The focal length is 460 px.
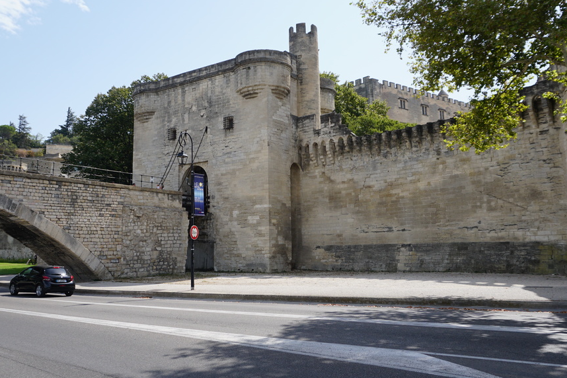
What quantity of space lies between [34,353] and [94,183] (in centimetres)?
1681

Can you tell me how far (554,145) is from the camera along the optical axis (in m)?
20.2

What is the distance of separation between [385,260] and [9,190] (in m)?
18.3

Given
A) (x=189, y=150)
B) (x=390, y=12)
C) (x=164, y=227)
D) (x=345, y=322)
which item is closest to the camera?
(x=345, y=322)

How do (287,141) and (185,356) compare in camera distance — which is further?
(287,141)

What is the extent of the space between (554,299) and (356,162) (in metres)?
16.5

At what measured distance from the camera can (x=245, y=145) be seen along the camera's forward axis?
27.6m

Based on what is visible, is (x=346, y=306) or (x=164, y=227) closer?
(x=346, y=306)

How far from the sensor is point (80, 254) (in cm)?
2102

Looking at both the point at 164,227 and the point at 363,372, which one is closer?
the point at 363,372

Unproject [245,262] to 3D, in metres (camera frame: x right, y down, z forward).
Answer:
(-2.23, 4.25, 26.83)

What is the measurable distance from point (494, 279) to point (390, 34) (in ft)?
31.4

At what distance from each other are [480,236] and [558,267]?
3.28m

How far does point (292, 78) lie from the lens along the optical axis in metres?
29.9

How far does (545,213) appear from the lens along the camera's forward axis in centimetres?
2015

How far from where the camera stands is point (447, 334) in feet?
23.1

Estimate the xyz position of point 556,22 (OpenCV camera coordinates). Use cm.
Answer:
(675, -415, 1193)

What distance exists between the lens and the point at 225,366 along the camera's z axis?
531cm

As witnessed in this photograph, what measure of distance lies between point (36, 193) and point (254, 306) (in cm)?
1332

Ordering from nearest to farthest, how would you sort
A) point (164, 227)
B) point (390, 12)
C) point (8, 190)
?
point (390, 12)
point (8, 190)
point (164, 227)

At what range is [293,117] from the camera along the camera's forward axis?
29144 mm

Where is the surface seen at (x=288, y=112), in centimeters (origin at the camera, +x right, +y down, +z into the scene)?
(27, -474, 2861)

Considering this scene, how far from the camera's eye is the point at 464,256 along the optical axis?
2216cm
